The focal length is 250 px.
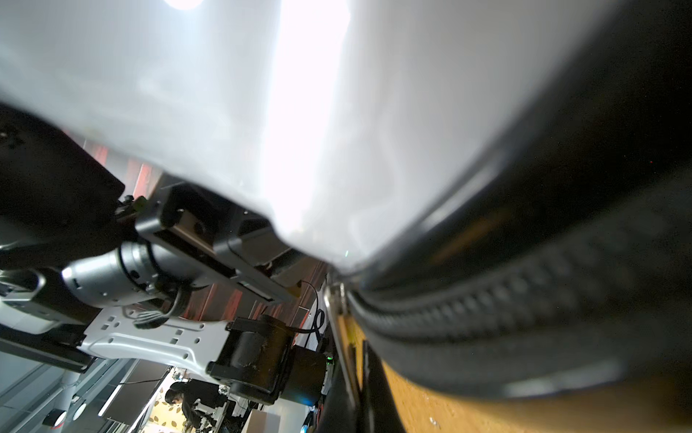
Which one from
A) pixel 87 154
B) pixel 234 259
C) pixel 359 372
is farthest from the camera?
pixel 87 154

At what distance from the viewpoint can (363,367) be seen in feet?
0.250

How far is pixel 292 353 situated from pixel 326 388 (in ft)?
0.219

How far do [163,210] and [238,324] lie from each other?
0.264m

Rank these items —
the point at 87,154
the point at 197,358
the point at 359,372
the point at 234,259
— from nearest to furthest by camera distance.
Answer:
the point at 359,372
the point at 234,259
the point at 87,154
the point at 197,358

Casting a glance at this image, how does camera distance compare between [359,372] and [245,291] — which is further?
[245,291]

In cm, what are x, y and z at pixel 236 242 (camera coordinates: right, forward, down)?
(-4.5, 10.2, 1.0)

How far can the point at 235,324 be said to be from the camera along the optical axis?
1.018ft

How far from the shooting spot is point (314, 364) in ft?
1.091

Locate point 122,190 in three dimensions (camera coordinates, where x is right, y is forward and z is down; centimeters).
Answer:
(-13.1, 14.5, -1.4)

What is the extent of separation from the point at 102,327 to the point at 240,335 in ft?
0.546

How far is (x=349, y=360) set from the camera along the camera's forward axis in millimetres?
82

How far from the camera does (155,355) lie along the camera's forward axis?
0.968 ft

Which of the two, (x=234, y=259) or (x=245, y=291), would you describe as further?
(x=245, y=291)

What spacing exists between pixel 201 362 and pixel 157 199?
27.5 cm

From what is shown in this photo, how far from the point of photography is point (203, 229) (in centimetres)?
10.4

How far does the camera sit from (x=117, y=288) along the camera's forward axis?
0.140 metres

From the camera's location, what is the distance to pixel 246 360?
293 millimetres

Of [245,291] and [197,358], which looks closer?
[245,291]

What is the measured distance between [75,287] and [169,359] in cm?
19.4

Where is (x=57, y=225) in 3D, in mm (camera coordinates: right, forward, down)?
(-148, 127, 4)

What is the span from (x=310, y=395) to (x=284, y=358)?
0.056m

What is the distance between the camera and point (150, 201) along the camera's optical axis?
95 mm
